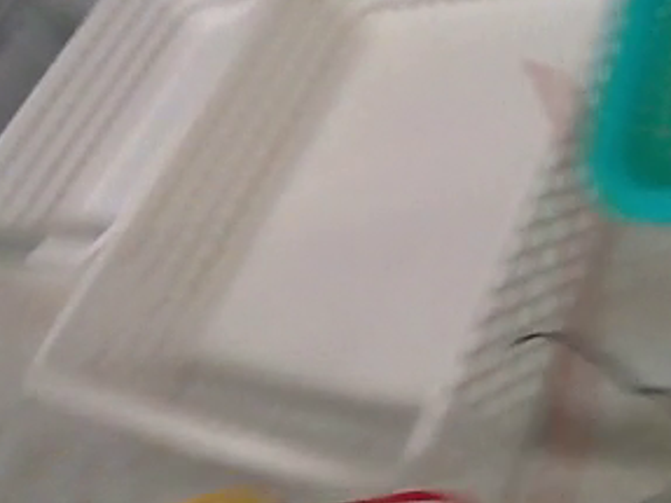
real distance pixel (40, 216) to pixel (347, 83): 26.0 cm
pixel (143, 193) depth: 52.5 cm
estimated depth of pixel (566, 469): 37.3 cm
farther from viewpoint pixel (40, 216) vs pixel (459, 71): pixel (40, 216)
pixel (54, 469) z distance from camera: 56.3 cm
pixel (347, 83) depth from viewpoint: 62.0 cm
direct distance pixel (459, 71)–pixel (54, 469): 34.2 cm
pixel (197, 106) observed depth: 55.0 cm
